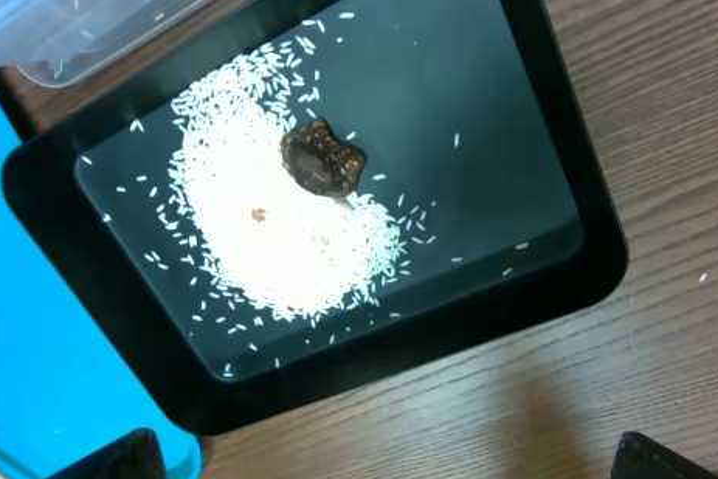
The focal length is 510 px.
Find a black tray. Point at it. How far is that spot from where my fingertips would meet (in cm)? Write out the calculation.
Where the fingertips would meet: pixel (383, 458), depth ≈ 9.5 cm
Black tray: pixel (453, 76), depth ≈ 24.4 cm
Ahead = object depth − fingertip depth = 24.4 − 9.5 = 14.9 cm
Right of the fingertips ≈ 3.4 cm
Down from the fingertips ≈ -13.1 cm
Straight-line distance = √(ahead² + right² + down²) = √(14.9² + 3.4² + (-13.1)²) = 20.1 cm
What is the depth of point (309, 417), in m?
0.339
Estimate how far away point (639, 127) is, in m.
0.246
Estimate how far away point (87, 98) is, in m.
0.270
